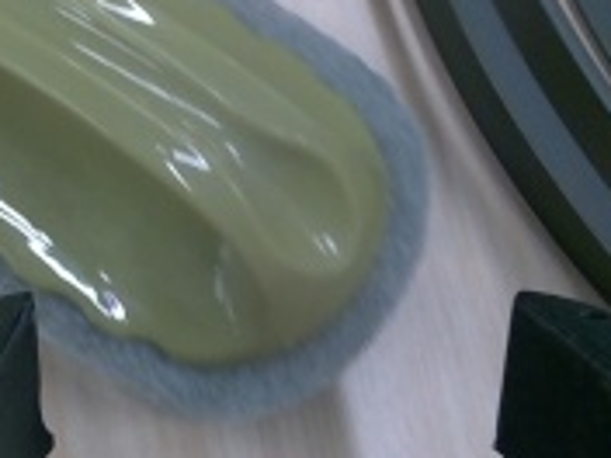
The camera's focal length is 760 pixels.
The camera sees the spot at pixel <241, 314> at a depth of 13.3 centimeters.
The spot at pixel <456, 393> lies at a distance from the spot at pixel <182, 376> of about 6.2 centimeters.
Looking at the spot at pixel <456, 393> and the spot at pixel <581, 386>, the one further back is the spot at pixel <456, 393>.
